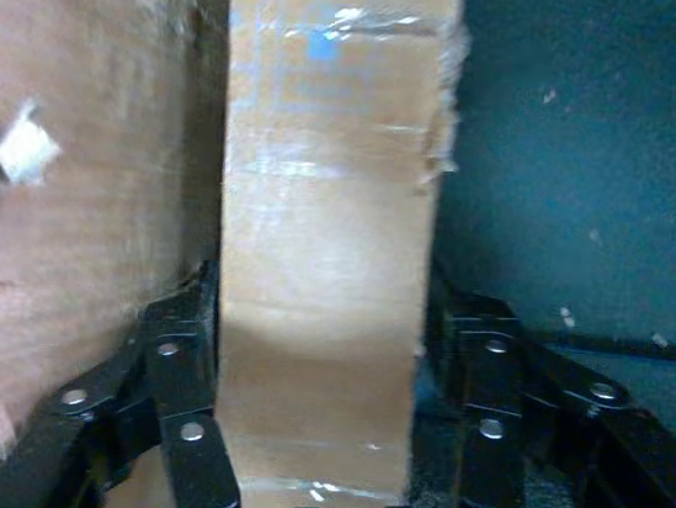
Operator: the depth at point (621,14)? Round it. Don't use digits.
Robot: nine inches
Operator: the depth at the cardboard box near (330,211)? Round it. Don't use digits.
Robot: five inches
Operator: the depth at point (313,269)? Round it. Don't use digits.
Robot: five inches
